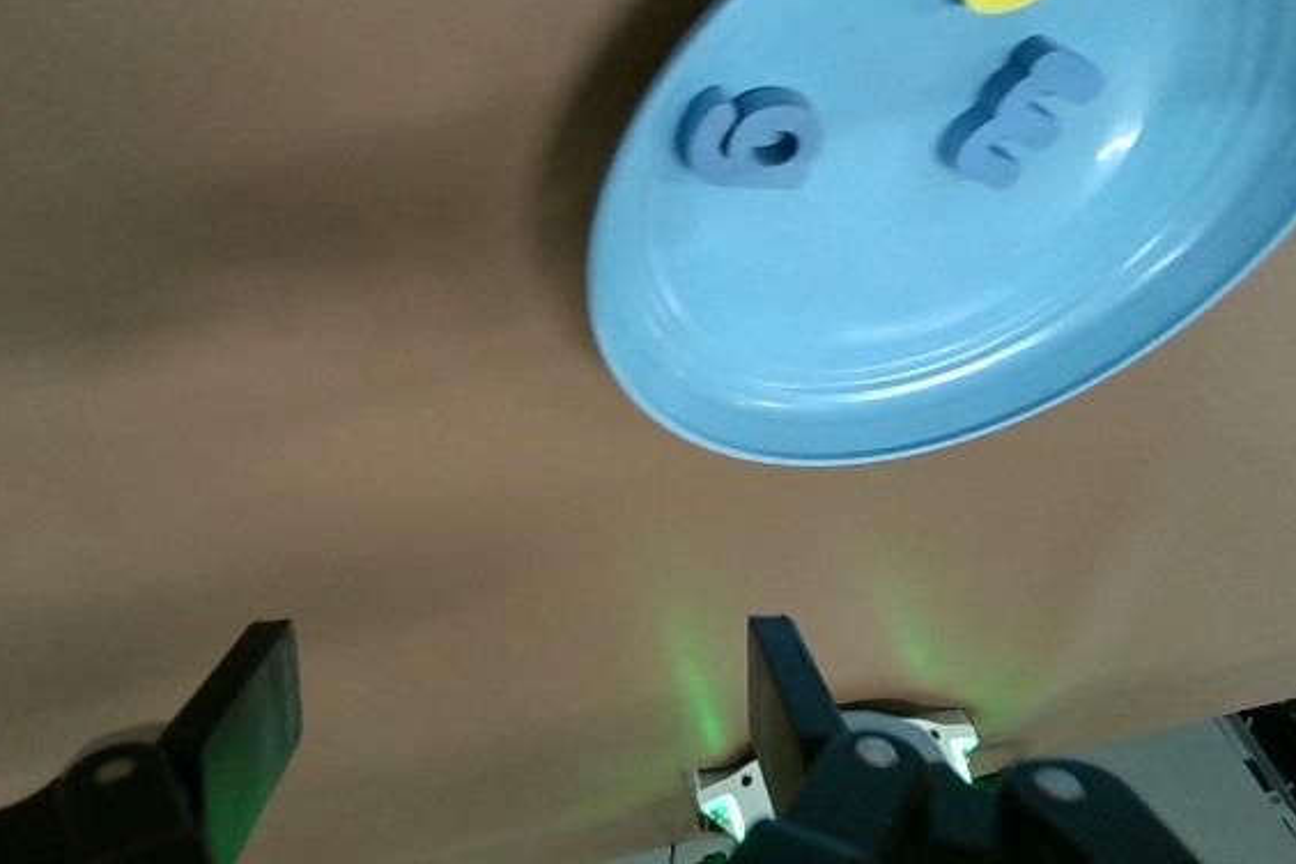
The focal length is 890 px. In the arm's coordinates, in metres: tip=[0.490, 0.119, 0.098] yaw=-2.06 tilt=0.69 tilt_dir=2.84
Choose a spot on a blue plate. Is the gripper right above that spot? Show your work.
Blue plate: at (855, 384)
Spot straight below the gripper: (481, 272)
Offset right in the image ~ 0.112 m
Offset up in the image ~ -0.053 m
Image right, in the arm's axes = (cos(yaw), sin(yaw)) = (cos(-2.06), sin(-2.06)) = (-0.470, -0.883)
Image up, in the arm's axes = (-sin(yaw), cos(yaw)) = (0.883, -0.470)
Move = offset right * image right + offset up * image up = 0.112 * (-0.470, -0.883) + (-0.053) * (0.883, -0.470) = (-0.099, -0.074) m
Target = tip + move = (0.490, 0.119) + (-0.099, -0.074) = (0.391, 0.045) m
Distance to move = sqrt((-0.099)**2 + (-0.074)**2) = 0.124 m
Lined up (within 0.02 m)? 0.124 >= 0.02, so no
